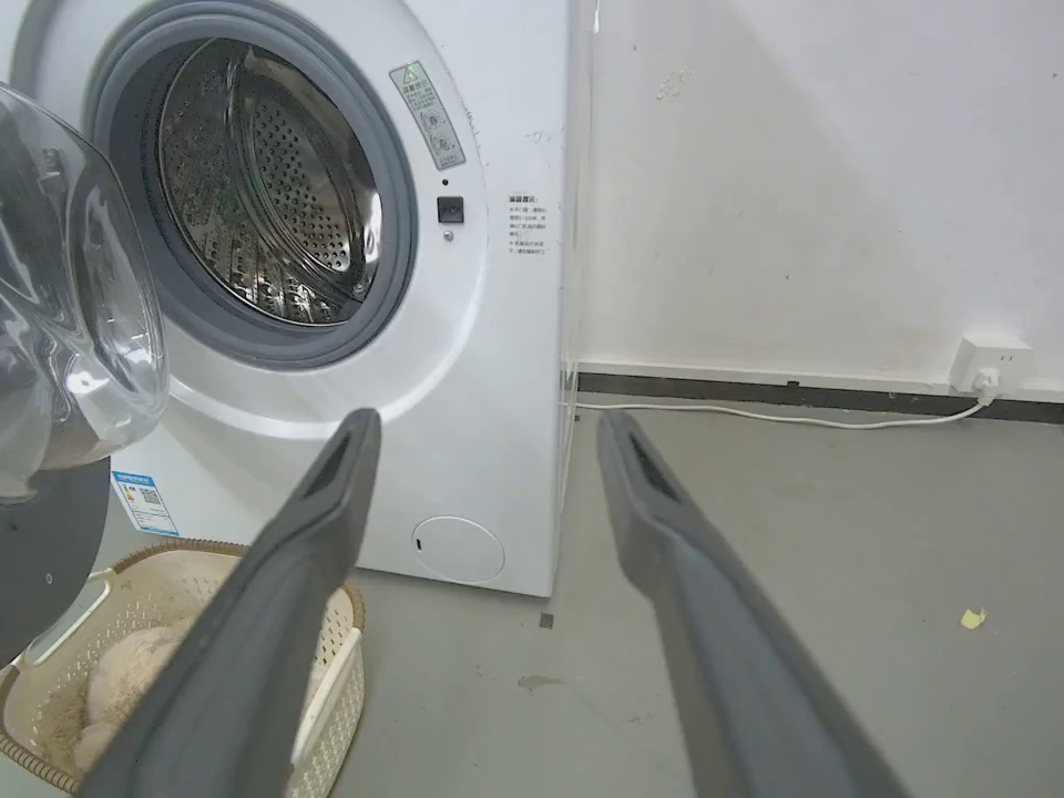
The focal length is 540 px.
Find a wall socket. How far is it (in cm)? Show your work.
Position in the image: (1001, 353)
Endpoints: (954, 362), (1032, 364)
Size in the image = √((1032 - 954)² + (364 - 362)²) = 78 px
True size ≈ 11.9 cm
Depth = focal length · true size / size in the image = 540 · 11.9 / 78 = 82.4 cm
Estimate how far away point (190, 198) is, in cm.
63.4
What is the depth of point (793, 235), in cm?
86.7
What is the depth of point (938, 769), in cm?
48.3
